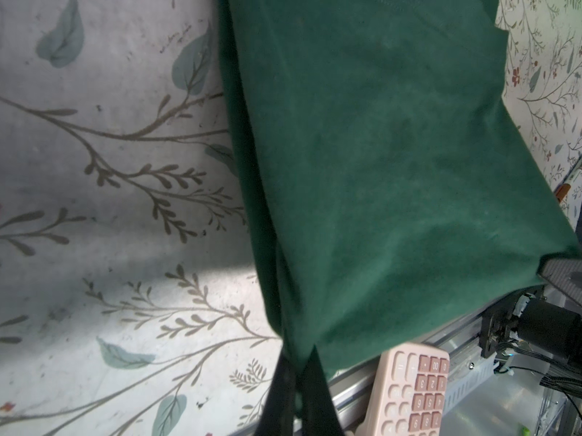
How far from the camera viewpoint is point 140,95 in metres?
0.107

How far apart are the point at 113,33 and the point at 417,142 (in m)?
0.152

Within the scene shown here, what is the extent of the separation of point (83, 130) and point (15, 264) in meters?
0.055

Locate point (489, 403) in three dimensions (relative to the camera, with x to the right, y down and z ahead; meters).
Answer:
(0.328, 0.286, 0.395)

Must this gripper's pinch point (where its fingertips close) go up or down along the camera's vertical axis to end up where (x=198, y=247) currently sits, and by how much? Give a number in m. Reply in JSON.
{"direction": "up", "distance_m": 0.036}

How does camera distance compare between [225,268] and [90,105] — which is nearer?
[90,105]

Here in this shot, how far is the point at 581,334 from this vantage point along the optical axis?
0.302 meters

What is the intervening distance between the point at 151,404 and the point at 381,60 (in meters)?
0.211

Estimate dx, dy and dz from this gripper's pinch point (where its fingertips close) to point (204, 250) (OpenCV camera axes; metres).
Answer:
(-0.048, -0.035, 0.038)

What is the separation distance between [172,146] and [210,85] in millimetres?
33

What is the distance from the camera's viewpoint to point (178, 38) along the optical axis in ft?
0.361

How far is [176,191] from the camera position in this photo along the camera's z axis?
0.121 metres

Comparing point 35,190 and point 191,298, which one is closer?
point 35,190

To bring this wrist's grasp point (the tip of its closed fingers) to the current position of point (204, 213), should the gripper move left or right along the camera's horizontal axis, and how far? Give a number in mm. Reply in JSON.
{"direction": "left", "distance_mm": 47}

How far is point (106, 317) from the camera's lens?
4.56 inches

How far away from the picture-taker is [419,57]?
0.470 ft

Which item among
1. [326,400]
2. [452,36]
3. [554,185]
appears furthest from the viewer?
[554,185]

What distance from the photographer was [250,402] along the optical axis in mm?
164

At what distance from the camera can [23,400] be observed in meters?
0.106

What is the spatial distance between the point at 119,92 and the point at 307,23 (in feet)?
0.297

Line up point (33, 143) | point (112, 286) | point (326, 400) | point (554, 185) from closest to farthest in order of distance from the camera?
point (326, 400) < point (33, 143) < point (112, 286) < point (554, 185)

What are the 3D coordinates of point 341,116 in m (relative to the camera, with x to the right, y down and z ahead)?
(0.026, -0.048, 0.124)

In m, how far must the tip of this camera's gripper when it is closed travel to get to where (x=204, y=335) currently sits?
0.070

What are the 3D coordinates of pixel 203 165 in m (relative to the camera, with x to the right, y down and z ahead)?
(-0.044, -0.025, 0.125)

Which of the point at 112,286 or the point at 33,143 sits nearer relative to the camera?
the point at 33,143

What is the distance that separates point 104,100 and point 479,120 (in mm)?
244

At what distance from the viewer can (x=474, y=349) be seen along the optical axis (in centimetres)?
32.9
